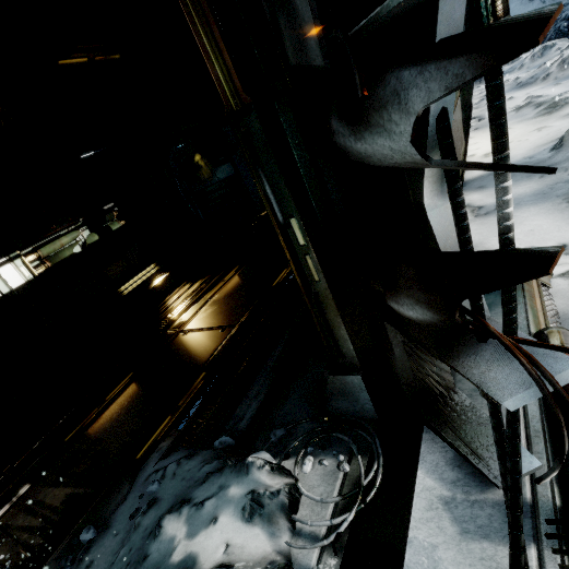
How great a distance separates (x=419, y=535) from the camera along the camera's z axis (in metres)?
1.68

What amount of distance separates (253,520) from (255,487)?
0.18m

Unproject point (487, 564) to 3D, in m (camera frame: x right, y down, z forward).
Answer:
(0.89, 1.23, 1.49)

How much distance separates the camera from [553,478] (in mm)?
1705

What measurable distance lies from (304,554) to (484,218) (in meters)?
4.63

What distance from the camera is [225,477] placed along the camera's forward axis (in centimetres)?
231

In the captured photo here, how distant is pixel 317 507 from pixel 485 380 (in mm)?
1329

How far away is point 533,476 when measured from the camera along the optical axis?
1.73m

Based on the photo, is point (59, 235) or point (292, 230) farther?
point (59, 235)

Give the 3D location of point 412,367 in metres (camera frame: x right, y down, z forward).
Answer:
(0.77, 0.51, 2.12)

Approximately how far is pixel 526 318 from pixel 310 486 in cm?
201

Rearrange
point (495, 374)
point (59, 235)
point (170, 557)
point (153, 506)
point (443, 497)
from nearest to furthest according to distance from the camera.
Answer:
point (495, 374) < point (443, 497) < point (170, 557) < point (153, 506) < point (59, 235)

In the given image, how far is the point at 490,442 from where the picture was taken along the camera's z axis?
1873 millimetres

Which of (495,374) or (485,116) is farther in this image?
(485,116)

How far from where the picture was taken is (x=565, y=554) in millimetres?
1412

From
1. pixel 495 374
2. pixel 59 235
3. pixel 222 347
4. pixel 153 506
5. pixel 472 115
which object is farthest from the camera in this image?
pixel 472 115

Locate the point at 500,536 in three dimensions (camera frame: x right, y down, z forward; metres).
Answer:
(0.98, 1.15, 1.56)

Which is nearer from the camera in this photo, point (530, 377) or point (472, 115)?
point (530, 377)

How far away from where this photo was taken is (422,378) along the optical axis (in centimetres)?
220

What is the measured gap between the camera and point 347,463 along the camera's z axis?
7.15 feet

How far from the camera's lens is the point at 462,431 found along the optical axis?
1981 millimetres

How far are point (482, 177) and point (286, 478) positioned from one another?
6.08m

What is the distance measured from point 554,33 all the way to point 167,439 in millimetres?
22466
